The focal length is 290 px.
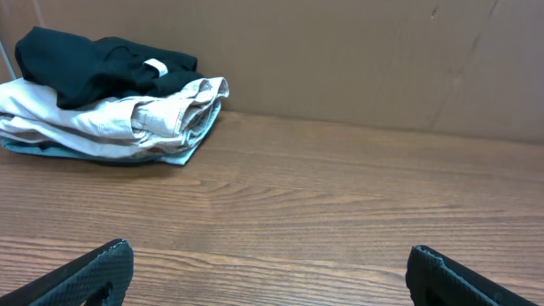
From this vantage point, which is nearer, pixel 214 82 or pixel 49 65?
pixel 49 65

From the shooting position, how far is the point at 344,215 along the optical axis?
367mm

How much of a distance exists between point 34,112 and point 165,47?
0.895 ft

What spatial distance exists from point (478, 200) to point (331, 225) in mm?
249

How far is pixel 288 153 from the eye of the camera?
1.612ft

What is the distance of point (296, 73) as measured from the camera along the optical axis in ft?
1.87

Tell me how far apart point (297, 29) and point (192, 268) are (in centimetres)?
43.3

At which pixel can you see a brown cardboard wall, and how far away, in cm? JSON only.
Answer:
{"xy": [360, 47], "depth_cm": 53.5}

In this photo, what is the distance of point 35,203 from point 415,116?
661mm

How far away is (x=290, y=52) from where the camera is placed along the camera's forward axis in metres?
0.55

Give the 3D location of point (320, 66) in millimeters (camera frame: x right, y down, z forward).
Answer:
(94, -169, 560)

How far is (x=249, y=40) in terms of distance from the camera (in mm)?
538

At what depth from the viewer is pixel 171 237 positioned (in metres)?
0.31

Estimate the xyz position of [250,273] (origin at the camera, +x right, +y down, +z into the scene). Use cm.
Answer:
(-2.1, 11.8, 27.9)

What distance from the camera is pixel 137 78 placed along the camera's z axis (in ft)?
1.33

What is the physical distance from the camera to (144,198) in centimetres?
35.7

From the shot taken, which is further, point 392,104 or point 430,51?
point 392,104

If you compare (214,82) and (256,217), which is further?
(214,82)
